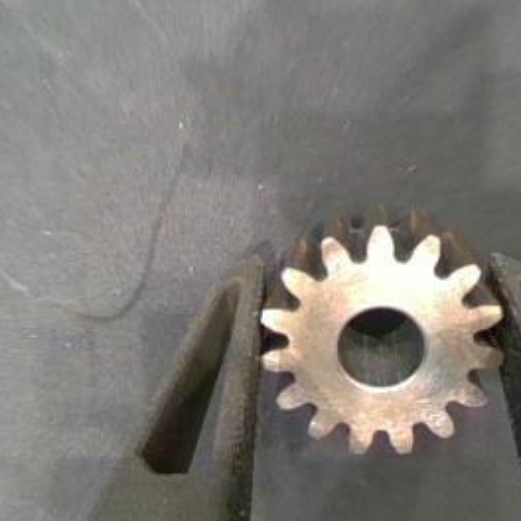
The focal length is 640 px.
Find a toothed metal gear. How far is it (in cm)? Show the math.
Pixel: (381, 356)
Opposite edges: (380, 210), (380, 431)
Apparent size = 431 - 210 = 221 px
Real size ≈ 4.0 cm
Depth = focal length × real size / apparent size = 640 × 4.0 / 221 = 11.6 cm
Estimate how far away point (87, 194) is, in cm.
13.6
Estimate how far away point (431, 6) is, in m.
0.120
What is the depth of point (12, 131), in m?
0.132
